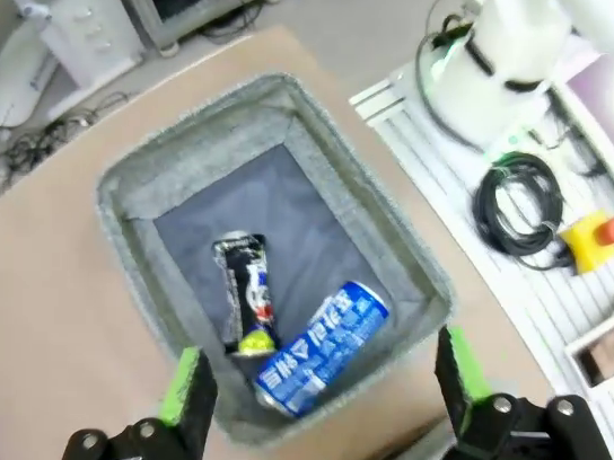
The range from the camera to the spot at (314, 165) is 0.420 metres.
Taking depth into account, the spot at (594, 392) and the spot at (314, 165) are 0.532 metres apart.
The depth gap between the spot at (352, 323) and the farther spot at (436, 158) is 0.248 metres.
